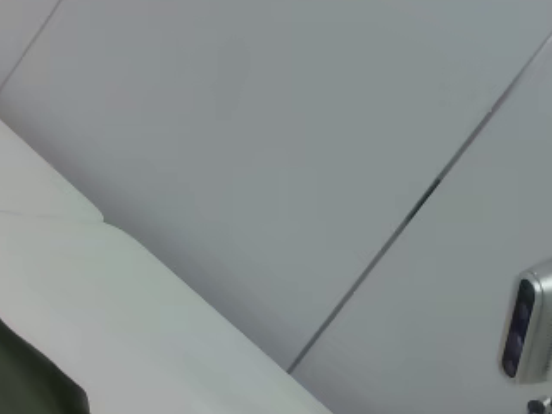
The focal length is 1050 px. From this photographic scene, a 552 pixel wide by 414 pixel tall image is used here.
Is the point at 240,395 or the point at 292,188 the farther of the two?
the point at 292,188

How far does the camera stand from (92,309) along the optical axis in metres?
0.69

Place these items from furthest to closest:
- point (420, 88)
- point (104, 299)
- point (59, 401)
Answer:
1. point (420, 88)
2. point (104, 299)
3. point (59, 401)

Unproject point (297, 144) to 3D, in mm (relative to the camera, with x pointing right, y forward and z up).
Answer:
(18, 887, 53)

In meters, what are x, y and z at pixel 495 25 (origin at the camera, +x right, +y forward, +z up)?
(0.175, 0.843, 0.146)

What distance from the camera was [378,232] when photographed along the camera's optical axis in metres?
0.87

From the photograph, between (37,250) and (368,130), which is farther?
(368,130)

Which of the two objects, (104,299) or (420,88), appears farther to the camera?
(420,88)

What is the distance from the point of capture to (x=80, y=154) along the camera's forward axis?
3.101ft

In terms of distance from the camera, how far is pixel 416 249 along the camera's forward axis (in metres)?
0.86

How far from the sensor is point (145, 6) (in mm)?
930

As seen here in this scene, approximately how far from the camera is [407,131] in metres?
0.86

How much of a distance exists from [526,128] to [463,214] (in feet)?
0.28

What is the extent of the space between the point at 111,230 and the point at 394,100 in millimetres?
260

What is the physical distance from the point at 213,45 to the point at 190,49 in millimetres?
21

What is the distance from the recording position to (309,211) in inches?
34.75

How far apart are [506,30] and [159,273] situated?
341 millimetres

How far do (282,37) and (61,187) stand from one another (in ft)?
0.75

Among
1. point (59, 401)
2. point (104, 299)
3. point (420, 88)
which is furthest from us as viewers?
point (420, 88)

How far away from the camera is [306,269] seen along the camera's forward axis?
882mm

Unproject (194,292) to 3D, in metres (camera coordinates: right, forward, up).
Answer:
(-0.071, 0.909, -0.074)

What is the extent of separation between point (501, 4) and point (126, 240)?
1.190ft

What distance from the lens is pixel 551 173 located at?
2.719 ft
